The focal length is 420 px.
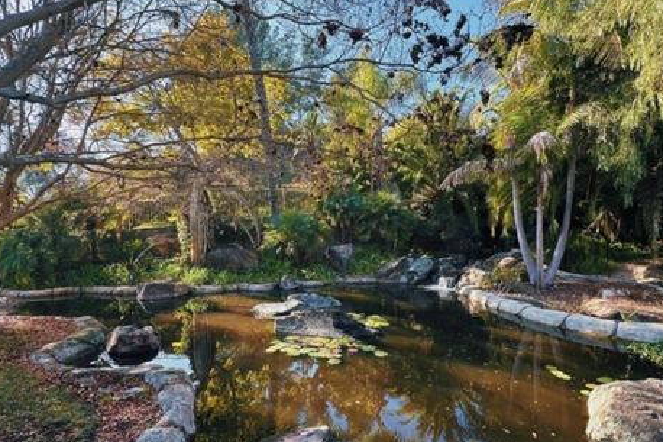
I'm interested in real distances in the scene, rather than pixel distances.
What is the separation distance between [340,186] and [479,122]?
560cm

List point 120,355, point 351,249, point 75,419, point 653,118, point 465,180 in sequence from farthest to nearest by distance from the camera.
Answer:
point 351,249 > point 465,180 > point 653,118 > point 120,355 > point 75,419

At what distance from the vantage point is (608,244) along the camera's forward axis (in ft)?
39.1

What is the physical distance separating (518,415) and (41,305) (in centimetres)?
1059

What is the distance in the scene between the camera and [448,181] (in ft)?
31.8

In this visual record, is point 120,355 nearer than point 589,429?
No

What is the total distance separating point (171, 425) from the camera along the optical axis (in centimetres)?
348

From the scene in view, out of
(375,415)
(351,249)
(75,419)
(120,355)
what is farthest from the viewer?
(351,249)

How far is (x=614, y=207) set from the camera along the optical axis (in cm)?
1177

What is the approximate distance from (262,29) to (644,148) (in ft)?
26.8

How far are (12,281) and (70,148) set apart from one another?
7126 mm

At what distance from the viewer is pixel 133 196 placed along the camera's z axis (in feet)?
30.0

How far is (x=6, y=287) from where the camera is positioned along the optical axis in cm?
1136

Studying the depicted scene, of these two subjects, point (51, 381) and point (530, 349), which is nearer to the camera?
point (51, 381)

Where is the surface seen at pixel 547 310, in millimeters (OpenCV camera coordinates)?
(4084, 1702, 7695)

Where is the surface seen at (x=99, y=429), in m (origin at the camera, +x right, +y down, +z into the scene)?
(-1.95, 1.76, 3.43)

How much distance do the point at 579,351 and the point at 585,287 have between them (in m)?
3.90

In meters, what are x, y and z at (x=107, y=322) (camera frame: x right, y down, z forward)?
(-4.42, 2.03, 8.24)

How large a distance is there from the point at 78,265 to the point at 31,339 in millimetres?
7582

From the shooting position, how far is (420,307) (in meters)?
9.19

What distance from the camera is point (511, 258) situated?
1088 cm

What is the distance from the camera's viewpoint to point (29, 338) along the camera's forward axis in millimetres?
5827

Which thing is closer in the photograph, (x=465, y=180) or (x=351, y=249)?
(x=465, y=180)
